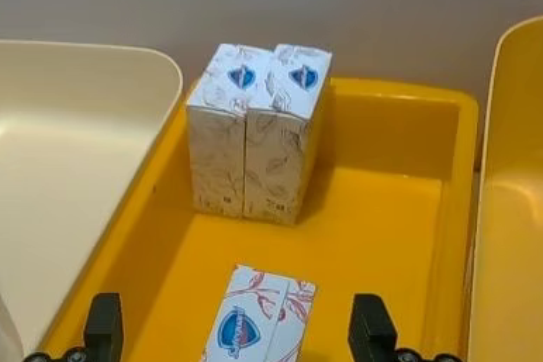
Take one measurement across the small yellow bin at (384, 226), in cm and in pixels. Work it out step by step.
Physical size ≈ 18.4 cm
Opposite edges: (89, 262), (465, 258)
Size in pixels = √((465 - 89)² + (262 - 258)²) = 376 px
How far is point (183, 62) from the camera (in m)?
0.404
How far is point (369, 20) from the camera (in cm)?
32.8
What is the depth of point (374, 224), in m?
0.360
